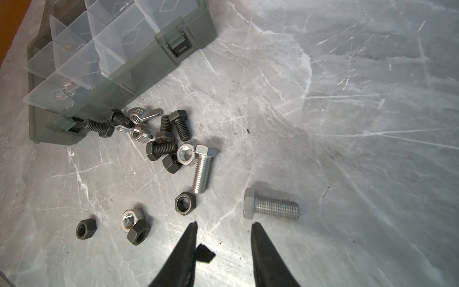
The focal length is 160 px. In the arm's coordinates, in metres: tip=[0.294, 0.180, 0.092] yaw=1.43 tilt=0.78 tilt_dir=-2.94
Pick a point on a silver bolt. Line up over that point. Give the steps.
Silver bolt: pixel (202, 171)
Where the gripper would land: (241, 214)
Gap right in the picture ≈ -0.044 m
Gap up in the picture ≈ 0.037 m
Picture right, in the arm's axes = (cos(yaw), sin(yaw)) = (cos(1.43), sin(1.43)) = (0.140, 0.990)
Picture up, in the arm's axes = (-sin(yaw), cos(yaw)) = (-0.990, 0.140)
Move = gap right × picture right + gap up × picture up = -0.044 × (0.140, 0.990) + 0.037 × (-0.990, 0.140) = (-0.043, -0.038) m
Target = tip + move = (0.294, 0.180) + (-0.043, -0.038) = (0.251, 0.142) m
Length of the move = √((-0.043)² + (-0.038)²) = 0.057 m
Lined up already (within 0.02 m)? 0.057 ≥ 0.02, so no
